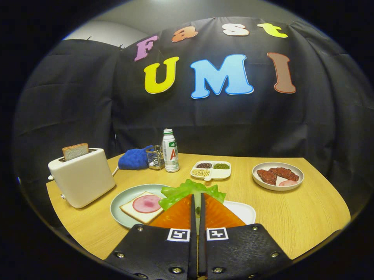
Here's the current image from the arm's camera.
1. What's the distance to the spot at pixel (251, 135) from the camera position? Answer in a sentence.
In this image, the depth of the spot at pixel (251, 135) is roughly 63.2 centimetres.
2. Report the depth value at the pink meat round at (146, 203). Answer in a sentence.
The depth of the pink meat round at (146, 203) is 29.3 centimetres.
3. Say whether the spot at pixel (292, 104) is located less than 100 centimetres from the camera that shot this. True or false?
True.
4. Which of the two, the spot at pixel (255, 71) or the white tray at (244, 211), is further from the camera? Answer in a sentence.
Of the spot at pixel (255, 71) and the white tray at (244, 211), the camera is farther from the spot at pixel (255, 71).
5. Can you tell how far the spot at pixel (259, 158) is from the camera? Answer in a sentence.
From the viewpoint of this photo, the spot at pixel (259, 158) is 59.7 centimetres away.
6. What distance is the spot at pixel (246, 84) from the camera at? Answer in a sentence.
From the lens, the spot at pixel (246, 84) is about 57.0 centimetres away.
